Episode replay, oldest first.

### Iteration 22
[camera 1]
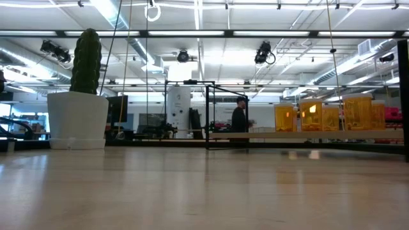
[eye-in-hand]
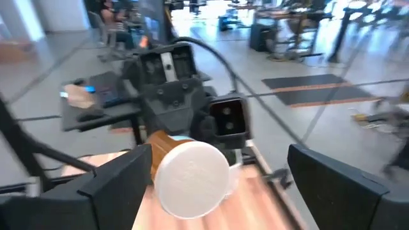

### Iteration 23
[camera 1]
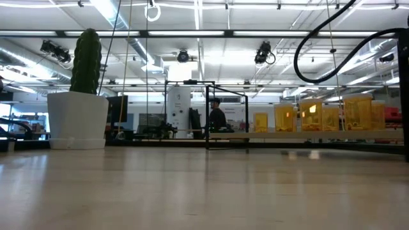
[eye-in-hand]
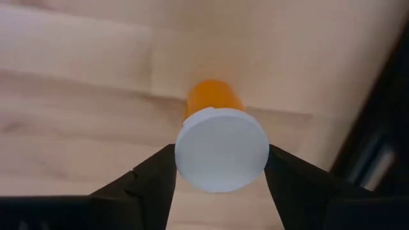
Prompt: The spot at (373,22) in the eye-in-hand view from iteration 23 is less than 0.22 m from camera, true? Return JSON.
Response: {"result": true}

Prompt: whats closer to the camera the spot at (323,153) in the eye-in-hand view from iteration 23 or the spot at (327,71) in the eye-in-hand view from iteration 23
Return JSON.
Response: {"result": "spot at (327,71) in the eye-in-hand view from iteration 23"}

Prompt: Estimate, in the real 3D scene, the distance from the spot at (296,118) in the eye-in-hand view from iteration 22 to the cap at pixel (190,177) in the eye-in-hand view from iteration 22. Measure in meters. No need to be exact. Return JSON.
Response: {"result_m": 3.0}

